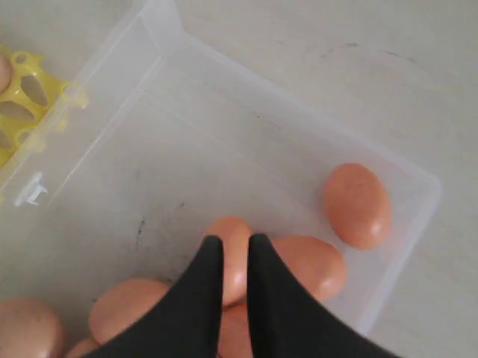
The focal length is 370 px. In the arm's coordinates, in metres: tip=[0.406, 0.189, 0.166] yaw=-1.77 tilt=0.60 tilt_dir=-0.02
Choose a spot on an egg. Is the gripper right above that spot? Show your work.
Egg: at (234, 227)
Where the gripper would land: (257, 255)
Error right in the picture ≈ -0.015 m
Error up in the picture ≈ 0.018 m
Picture right, in the arm's axes = (cos(yaw), sin(yaw)) = (cos(-1.77), sin(-1.77)) = (-0.198, -0.980)
Picture up, in the arm's axes = (-sin(yaw), cos(yaw)) = (0.980, -0.198)
Move = error right × picture right + error up × picture up = -0.015 × (-0.198, -0.980) + 0.018 × (0.980, -0.198) = (0.021, 0.011) m
New position = tip + move = (0.406, 0.189) + (0.021, 0.011) = (0.427, 0.200) m
Length of the move = √(0.021² + 0.011²) = 0.024 m
Lined up (within 0.02 m)? 0.024 ≥ 0.02, so no
